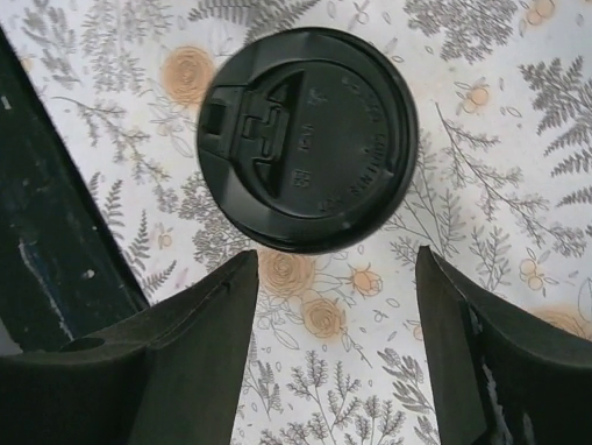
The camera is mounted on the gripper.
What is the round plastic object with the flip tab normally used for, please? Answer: Covering a takeaway drink cup
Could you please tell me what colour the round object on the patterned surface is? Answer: Black
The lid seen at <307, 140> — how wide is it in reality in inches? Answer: Roughly 3.4 inches.
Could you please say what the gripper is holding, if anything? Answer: Nothing
